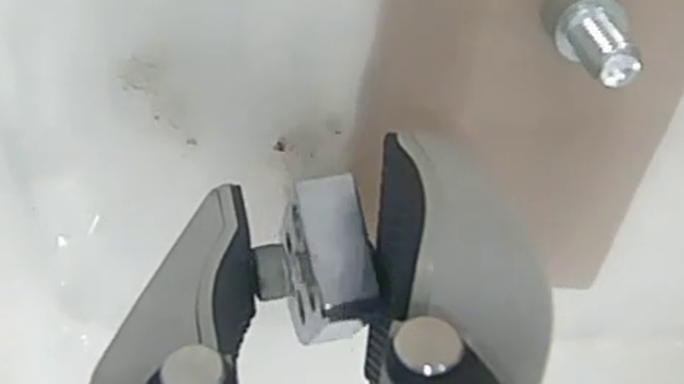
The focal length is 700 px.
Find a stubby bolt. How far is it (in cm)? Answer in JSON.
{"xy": [585, 21], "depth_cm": 12.0}
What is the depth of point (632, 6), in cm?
12.2
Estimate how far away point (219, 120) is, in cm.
13.4
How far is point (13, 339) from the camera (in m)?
0.168
